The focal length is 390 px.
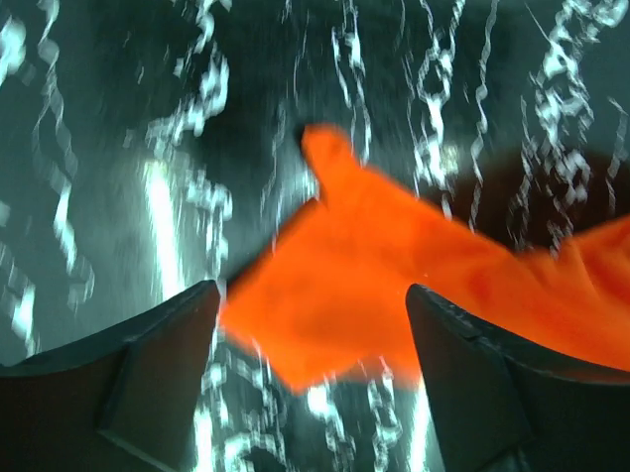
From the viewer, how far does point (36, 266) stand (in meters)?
0.245

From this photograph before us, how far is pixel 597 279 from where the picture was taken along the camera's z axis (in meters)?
0.322

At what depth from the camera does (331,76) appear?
0.249m

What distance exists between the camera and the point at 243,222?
10.51 inches

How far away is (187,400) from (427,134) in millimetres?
234

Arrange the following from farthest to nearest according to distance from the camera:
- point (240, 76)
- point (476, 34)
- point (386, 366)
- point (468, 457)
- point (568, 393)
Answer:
point (386, 366)
point (476, 34)
point (240, 76)
point (468, 457)
point (568, 393)

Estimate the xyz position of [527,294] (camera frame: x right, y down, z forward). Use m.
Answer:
(0.174, 0.048, 0.313)

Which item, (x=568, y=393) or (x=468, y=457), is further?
(x=468, y=457)

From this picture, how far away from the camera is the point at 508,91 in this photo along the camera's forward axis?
27.9 centimetres

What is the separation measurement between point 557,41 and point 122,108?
298mm

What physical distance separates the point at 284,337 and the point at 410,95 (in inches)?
7.72

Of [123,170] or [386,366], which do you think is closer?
[123,170]

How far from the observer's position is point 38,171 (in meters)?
0.228

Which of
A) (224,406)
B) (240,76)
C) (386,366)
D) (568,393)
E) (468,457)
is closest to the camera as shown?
(568,393)

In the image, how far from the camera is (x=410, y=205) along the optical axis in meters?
0.290

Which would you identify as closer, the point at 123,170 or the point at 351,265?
the point at 123,170

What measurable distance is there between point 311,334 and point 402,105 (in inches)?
7.03

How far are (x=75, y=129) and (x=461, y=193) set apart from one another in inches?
10.46

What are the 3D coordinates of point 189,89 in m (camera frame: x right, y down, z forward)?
(-0.075, -0.088, 0.233)

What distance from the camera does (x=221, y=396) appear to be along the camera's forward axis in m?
0.309

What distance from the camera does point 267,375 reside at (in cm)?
31.3

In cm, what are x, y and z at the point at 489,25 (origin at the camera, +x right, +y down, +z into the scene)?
(11.8, -14.3, 26.0)
